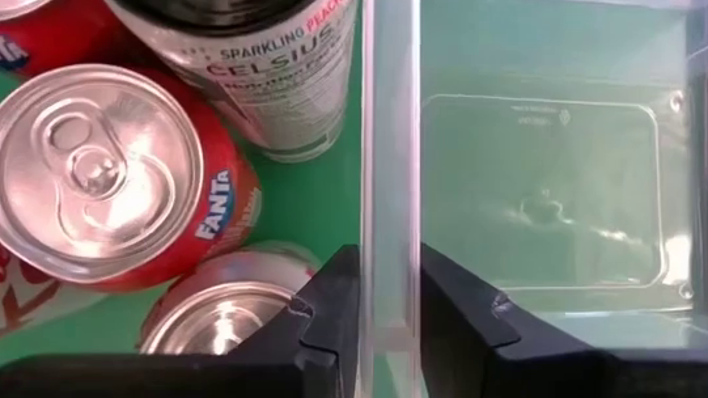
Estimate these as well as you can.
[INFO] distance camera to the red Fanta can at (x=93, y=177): 9.5 cm.
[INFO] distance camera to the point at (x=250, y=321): 10.8 cm.
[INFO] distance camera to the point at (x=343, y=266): 8.9 cm.
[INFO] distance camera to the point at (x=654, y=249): 25.8 cm.
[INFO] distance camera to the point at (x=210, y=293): 10.8 cm.
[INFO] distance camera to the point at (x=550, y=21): 26.0 cm.
